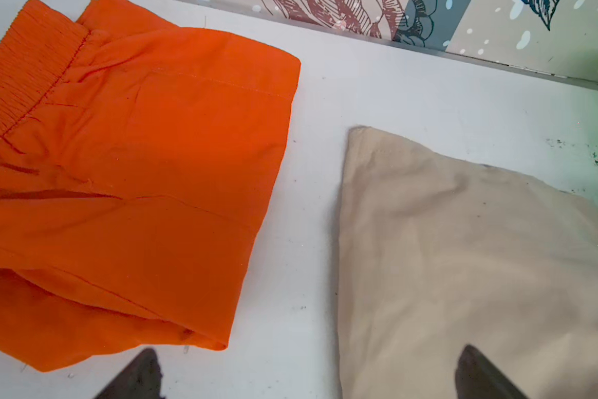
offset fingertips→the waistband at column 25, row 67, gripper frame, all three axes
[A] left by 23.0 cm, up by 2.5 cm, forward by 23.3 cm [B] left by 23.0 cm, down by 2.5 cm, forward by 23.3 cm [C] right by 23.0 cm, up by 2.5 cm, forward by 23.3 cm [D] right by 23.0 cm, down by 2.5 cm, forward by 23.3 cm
A
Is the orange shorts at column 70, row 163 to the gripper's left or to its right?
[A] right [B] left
B
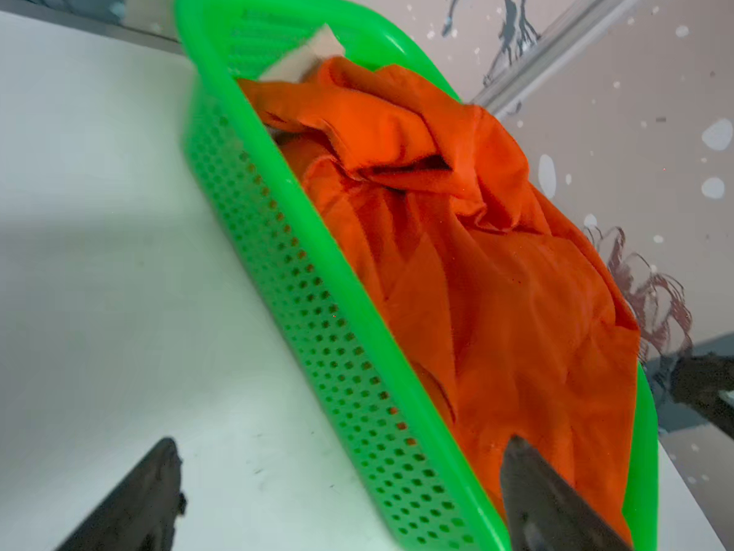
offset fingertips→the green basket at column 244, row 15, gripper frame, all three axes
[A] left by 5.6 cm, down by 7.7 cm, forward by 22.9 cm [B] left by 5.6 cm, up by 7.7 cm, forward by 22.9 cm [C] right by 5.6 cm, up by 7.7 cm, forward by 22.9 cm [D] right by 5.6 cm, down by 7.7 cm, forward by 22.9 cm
B
